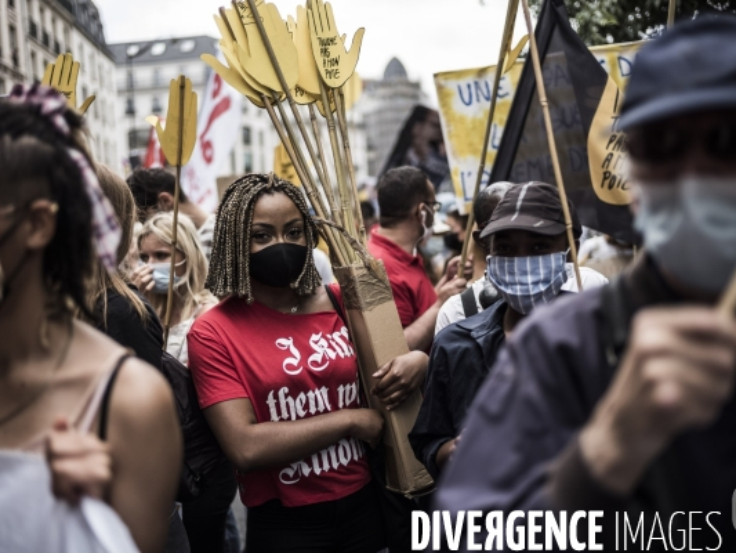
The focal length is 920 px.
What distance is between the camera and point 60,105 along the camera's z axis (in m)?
1.95

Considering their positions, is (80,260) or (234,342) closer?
(80,260)

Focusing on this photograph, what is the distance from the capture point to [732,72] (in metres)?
1.27

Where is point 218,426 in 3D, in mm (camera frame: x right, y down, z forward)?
(-508, 510, 3132)

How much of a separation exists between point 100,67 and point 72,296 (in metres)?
62.0

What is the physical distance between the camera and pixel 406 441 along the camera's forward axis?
3.25 meters

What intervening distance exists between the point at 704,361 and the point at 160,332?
2251 mm

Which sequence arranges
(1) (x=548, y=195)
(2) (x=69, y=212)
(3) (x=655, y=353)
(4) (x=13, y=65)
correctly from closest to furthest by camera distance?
(3) (x=655, y=353) → (2) (x=69, y=212) → (1) (x=548, y=195) → (4) (x=13, y=65)

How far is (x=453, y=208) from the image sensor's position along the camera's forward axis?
6.90 meters

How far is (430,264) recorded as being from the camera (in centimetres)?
799

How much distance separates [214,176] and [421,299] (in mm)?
3705

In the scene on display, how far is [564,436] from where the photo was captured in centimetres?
142

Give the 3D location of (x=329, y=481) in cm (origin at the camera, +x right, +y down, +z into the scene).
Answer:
(-14, 72, 322)

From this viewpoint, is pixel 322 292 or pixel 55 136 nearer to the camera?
pixel 55 136

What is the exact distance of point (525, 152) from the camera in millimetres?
4863

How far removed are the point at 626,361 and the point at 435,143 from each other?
793 centimetres

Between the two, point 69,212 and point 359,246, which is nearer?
point 69,212

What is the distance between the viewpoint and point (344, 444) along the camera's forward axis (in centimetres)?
328

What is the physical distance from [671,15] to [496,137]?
127 inches

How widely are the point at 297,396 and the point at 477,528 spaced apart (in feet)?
5.76

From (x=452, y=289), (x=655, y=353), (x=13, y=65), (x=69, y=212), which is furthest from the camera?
(x=13, y=65)

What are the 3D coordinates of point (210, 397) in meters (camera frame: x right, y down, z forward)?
(-0.54, 0.41, 3.14)

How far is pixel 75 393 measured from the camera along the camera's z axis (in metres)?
1.81
